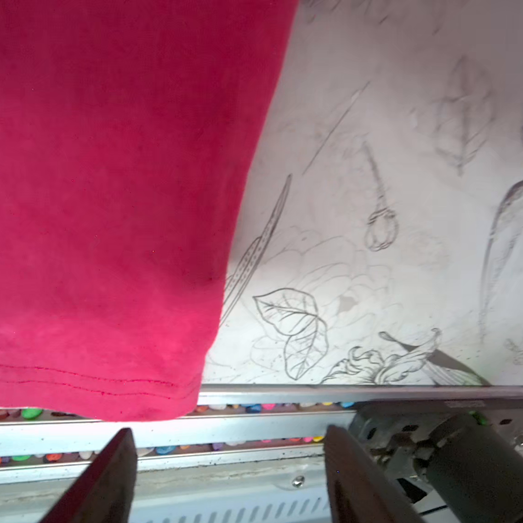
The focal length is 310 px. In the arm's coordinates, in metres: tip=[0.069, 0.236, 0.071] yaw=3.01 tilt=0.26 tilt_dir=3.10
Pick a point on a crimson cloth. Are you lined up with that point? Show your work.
Crimson cloth: pixel (27, 142)
Where the gripper would land: (205, 334)
Error right in the image: about -0.055 m
Error up in the image: about 0.078 m
Image right, in the arm's axes = (cos(yaw), sin(yaw)) = (cos(3.01), sin(3.01)) = (-0.991, 0.131)
Image up, in the arm's axes = (-sin(yaw), cos(yaw)) = (-0.131, -0.991)
Move = error right * image right + error up * image up = -0.055 * (-0.991, 0.131) + 0.078 * (-0.131, -0.991) = (0.044, -0.085) m
New position = tip + move = (0.069, 0.236) + (0.044, -0.085) = (0.113, 0.151) m
Distance to move = sqrt(0.044^2 + (-0.085)^2) = 0.096 m
Lined up (within 0.02 m)? 0.096 >= 0.02, so no
